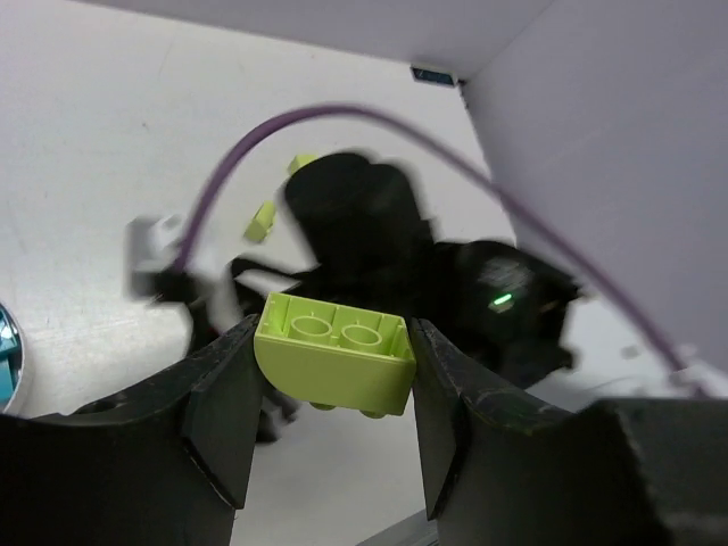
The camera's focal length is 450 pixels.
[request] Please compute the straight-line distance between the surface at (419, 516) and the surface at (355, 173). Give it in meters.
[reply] Just about 0.476 meters.
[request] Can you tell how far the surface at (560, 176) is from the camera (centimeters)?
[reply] That's 79.2 centimeters.
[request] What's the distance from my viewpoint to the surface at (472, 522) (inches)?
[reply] Roughly 2.7 inches.
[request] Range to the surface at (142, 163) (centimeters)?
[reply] The camera is 51.4 centimeters from the surface at (142, 163).
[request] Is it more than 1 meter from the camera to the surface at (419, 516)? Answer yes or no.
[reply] No.
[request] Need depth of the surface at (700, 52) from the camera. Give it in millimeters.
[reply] Roughly 609 millimeters from the viewpoint.
